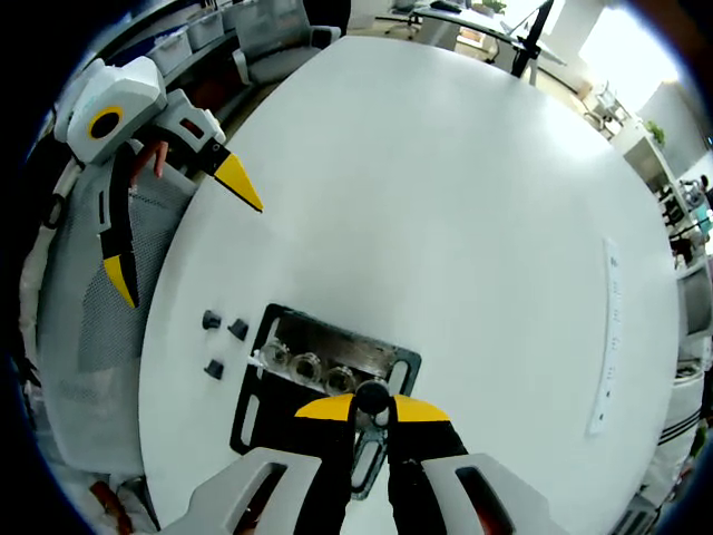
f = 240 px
Query: Estimate the real-world distance between the vise near x=347, y=348 and the dark stopper near x=370, y=396. Answer in a sentence.
Result: My estimate is 42 millimeters.
Query: Estimate the real-world distance between the spot at pixel x=338, y=266 and the spot at pixel x=337, y=181. Answer in a sentence.
Result: My estimate is 94 millimeters.
Query: Estimate the real-world distance between the spot at pixel x=342, y=128 and the spot at pixel x=541, y=284. Answer in a sentence.
Result: My estimate is 295 millimeters.
Query: Estimate the real-world distance between the spot at pixel x=210, y=456 and the spot at pixel x=388, y=227. Answer in a sentence.
Result: My estimate is 306 millimeters.
Query: Depth to the vise near x=347, y=348, please. Tell me briefly.
Result: About 149 millimeters from the camera.
Query: Estimate the distance from the camera to the spot at pixel x=342, y=128. Tell me briefly.
Result: Approximately 248 millimeters.
Query: Find the depth of the dark stopper near x=370, y=396. Tell me briefly.
Result: Close to 114 millimeters.
Query: What depth would a depth sensor at the camera report for the spot at pixel x=541, y=284? Answer in a sentence.
Result: Its depth is about 206 millimeters.
